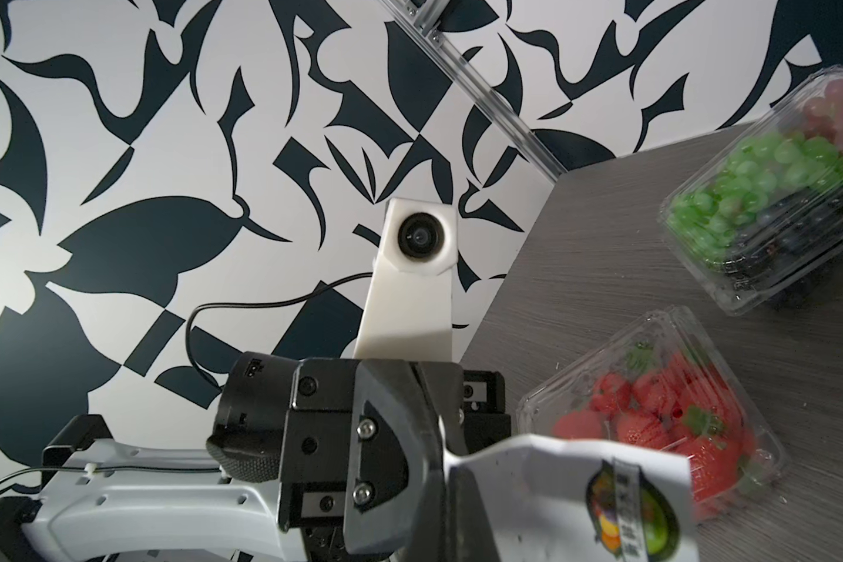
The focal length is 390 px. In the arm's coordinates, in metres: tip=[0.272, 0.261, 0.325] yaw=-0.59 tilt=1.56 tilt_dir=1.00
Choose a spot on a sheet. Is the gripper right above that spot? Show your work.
Sheet: pixel (593, 522)
Spot straight below the gripper: below the picture
Gap right in the picture ≈ 0.026 m
Gap up in the picture ≈ -0.014 m (measured parallel to the ground, though from here the point appears above the landing spot)
Picture right, in the arm's axes = (cos(yaw), sin(yaw)) = (cos(-0.59), sin(-0.59)) = (0.831, -0.556)
Picture up, in the arm's axes = (-sin(yaw), cos(yaw)) = (0.556, 0.831)
Move = gap right × picture right + gap up × picture up = 0.026 × (0.831, -0.556) + (-0.014) × (0.556, 0.831) = (0.014, -0.026) m
New position = tip + move = (0.272, 0.261) + (0.014, -0.026) = (0.286, 0.235) m
Length of the move = √(0.014² + (-0.026)²) = 0.030 m
Lined up (within 0.02 m)? 0.030 ≥ 0.02, so no
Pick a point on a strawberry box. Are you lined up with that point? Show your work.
Strawberry box: pixel (660, 420)
Spot straight below the gripper: below the picture
Gap right in the picture ≈ -0.015 m
Gap up in the picture ≈ 0.174 m
Picture right, in the arm's axes = (cos(yaw), sin(yaw)) = (cos(-0.59), sin(-0.59)) = (0.831, -0.556)
Picture up, in the arm's axes = (-sin(yaw), cos(yaw)) = (0.556, 0.831)
Move = gap right × picture right + gap up × picture up = -0.015 × (0.831, -0.556) + 0.174 × (0.556, 0.831) = (0.084, 0.153) m
New position = tip + move = (0.272, 0.261) + (0.084, 0.153) = (0.356, 0.414) m
Length of the move = √(0.084² + 0.153²) = 0.175 m
Lined up (within 0.02 m)? 0.175 ≥ 0.02, so no
